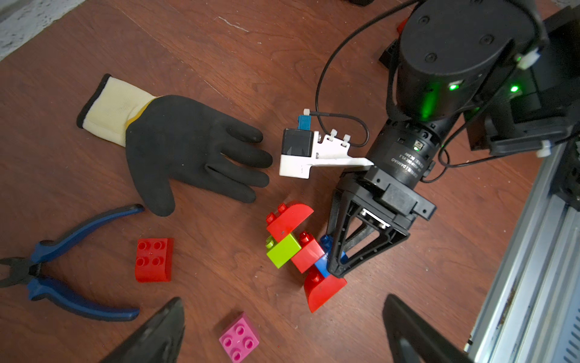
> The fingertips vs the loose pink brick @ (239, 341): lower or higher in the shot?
In the shot, the fingertips appear higher than the loose pink brick @ (239, 341).
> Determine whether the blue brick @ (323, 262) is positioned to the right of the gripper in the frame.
Yes.
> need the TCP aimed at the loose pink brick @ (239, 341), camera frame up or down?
Direction: down.
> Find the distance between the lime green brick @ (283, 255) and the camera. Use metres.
0.212 m.
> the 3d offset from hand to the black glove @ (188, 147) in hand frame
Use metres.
0.122 m to the left, 0.012 m up and 0.186 m forward to get there.
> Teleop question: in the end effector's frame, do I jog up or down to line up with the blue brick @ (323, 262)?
For pointing at the blue brick @ (323, 262), the required vertical shift in the gripper's own frame is down.
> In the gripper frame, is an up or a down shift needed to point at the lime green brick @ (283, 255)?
To aim directly at the lime green brick @ (283, 255), the end effector must shift, in its own frame, down.
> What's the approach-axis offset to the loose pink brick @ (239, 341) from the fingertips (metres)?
Looks like 0.064 m.
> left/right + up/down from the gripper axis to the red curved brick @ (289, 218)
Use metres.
The in-plane displacement from the gripper axis to the red curved brick @ (289, 218) amounts to 0.003 m to the right and 0.037 m down.
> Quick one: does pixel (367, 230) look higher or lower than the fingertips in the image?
In the image, pixel (367, 230) appears higher than the fingertips.
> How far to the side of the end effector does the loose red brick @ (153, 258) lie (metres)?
Best guess: 0.148 m to the left.
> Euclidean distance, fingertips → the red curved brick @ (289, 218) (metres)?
That's about 0.118 m.
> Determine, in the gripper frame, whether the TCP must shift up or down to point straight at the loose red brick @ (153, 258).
For pointing at the loose red brick @ (153, 258), the required vertical shift in gripper coordinates is down.
